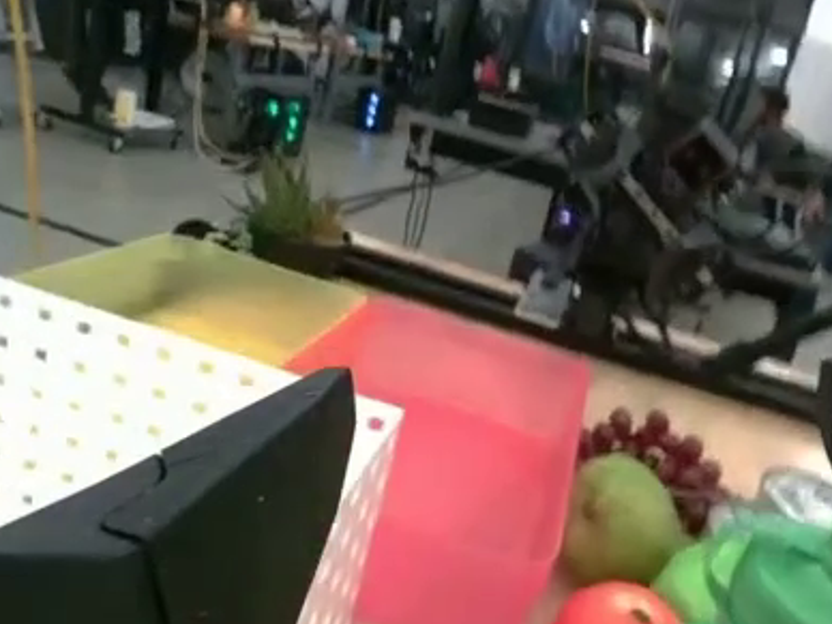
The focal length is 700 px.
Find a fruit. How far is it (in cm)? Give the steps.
Pixel: (614, 612)
Endpoints: (560, 612), (672, 612)
Span in the image = 672 - 560 = 112 px
True span ≈ 5.0 cm
Depth = focal length · true span / span in the image = 700 · 5.0 / 112 = 31.2 cm
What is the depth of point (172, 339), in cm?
30.4
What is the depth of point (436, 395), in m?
0.57
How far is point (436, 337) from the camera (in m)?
0.56
